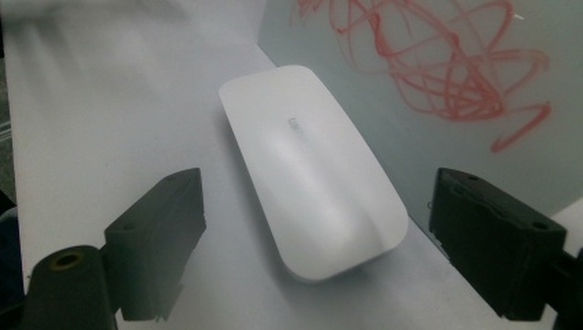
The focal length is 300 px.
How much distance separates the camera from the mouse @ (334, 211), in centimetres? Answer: ~13 centimetres
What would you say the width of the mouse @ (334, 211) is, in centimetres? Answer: ~6 centimetres
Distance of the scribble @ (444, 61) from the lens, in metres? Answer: ~0.13 metres
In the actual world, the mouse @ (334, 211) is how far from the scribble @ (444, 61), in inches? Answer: ~3 inches
